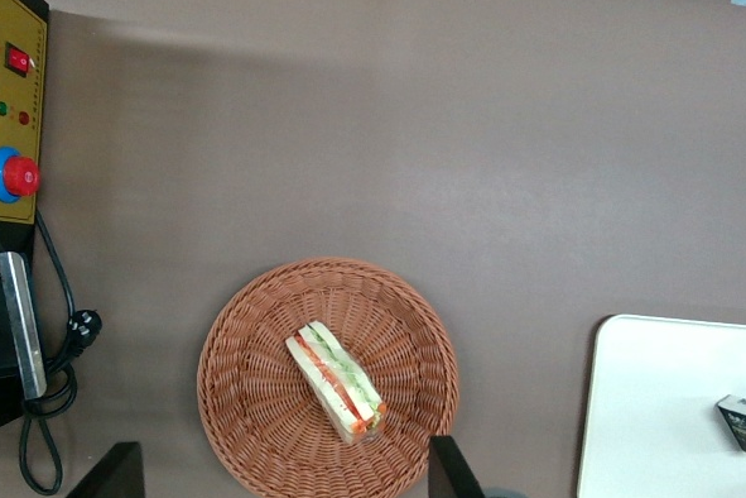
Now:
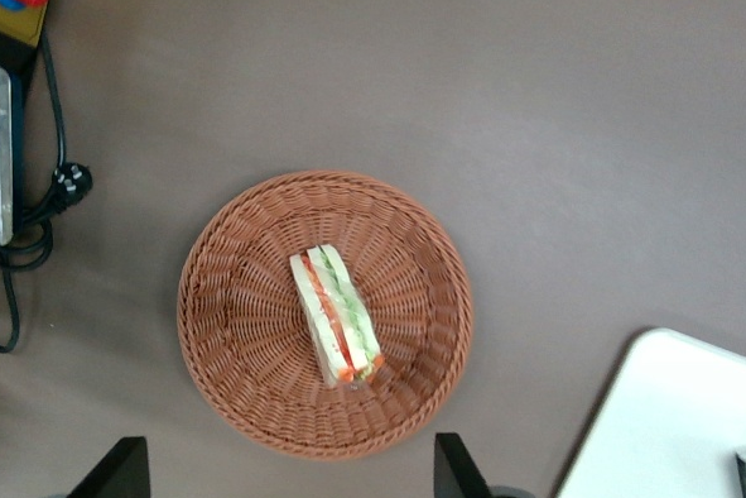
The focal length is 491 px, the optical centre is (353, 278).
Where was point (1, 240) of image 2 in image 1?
[38, 393]
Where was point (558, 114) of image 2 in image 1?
[474, 163]
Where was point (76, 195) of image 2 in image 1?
[90, 336]
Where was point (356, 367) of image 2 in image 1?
[365, 418]
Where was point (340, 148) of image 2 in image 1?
[303, 238]
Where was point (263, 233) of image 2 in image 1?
[257, 326]
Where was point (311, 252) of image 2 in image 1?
[302, 331]
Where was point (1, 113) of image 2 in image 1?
[20, 287]
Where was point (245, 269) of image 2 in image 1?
[250, 361]
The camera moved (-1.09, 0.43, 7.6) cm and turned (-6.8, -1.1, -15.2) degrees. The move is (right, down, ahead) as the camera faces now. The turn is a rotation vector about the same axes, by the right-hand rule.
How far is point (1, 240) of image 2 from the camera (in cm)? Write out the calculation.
Same point in image 1: (38, 393)
Lens distortion: small
Corrected for the turn = (38, 393) rotated by (6.8, 1.1, 15.2) degrees = (43, 250)
Parallax in x = 43 - 1 = 42 px
Pixels from centre = 43 - 353 = -310 px
Depth = (focal length · move right - pixels from centre · move ahead) / parallax = (491 · (-1.09) - (-310) · 7.6) / 42 = (-535.19 - (-2356)) / 42 = 1820.81 / 42 = 43.4 cm
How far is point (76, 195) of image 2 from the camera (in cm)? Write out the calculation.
Same point in image 1: (90, 336)
Lens distortion: small
Corrected for the turn = (90, 336) rotated by (6.8, 1.1, 15.2) degrees = (103, 209)
Parallax in x = 103 - 76 = 27 px
Pixels from centre = 103 - 353 = -250 px
Depth = (focal length · move right - pixels from centre · move ahead) / parallax = (491 · (-1.09) - (-250) · 7.6) / 27 = (-535.19 - (-1900)) / 27 = 1364.81 / 27 = 50.5 cm
